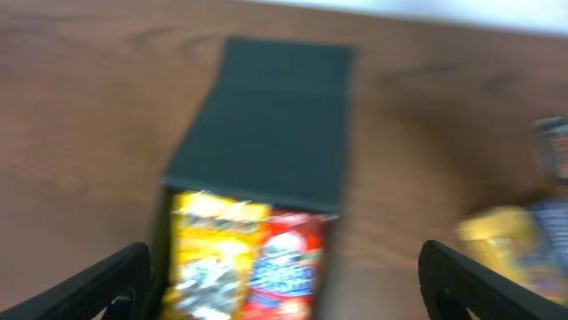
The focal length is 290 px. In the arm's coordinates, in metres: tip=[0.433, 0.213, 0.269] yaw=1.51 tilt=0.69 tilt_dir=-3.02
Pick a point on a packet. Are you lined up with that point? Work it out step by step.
Packet: pixel (287, 266)
Spot straight below the gripper: (309, 242)
Offset right in the picture ≈ -0.022 m
Offset up in the picture ≈ -0.022 m
Picture right, in the arm's axes = (cos(yaw), sin(yaw)) = (cos(1.51), sin(1.51)) = (0.061, 0.998)
Picture up, in the arm's axes = (-sin(yaw), cos(yaw)) = (-0.998, 0.061)
Move = offset right × picture right + offset up × picture up = -0.022 × (0.061, 0.998) + (-0.022) × (-0.998, 0.061) = (0.021, -0.023) m
Goal = tip + move = (0.433, 0.213) + (0.021, -0.023) = (0.454, 0.190) m
Length of the move = √(0.021² + (-0.023)²) = 0.031 m
Lined up (within 0.02 m)? 0.031 ≥ 0.02, so no
